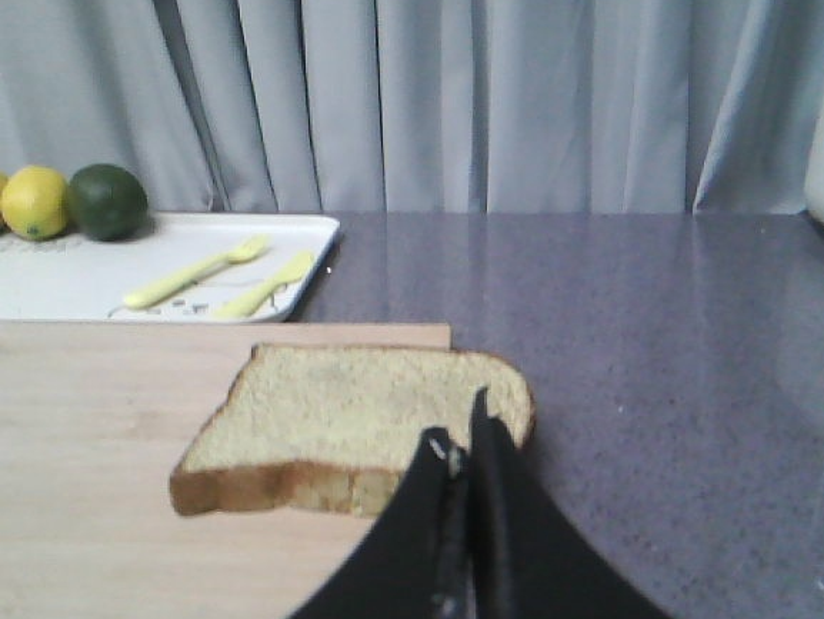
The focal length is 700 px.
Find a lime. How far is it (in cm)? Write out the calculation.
Location: (106, 197)
Edges: (107, 165), (107, 239)
Apparent size = 239 - 165 = 74 px
Actual size ≈ 6.9 cm
Depth = focal length × actual size / apparent size = 700 × 6.9 / 74 = 65.3 cm
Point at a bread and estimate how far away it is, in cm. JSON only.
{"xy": [316, 429], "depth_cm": 29.8}
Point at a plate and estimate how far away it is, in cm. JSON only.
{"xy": [72, 276], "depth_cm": 57.3}
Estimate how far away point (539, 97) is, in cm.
74.2
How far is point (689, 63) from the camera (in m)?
0.720
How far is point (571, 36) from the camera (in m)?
0.729
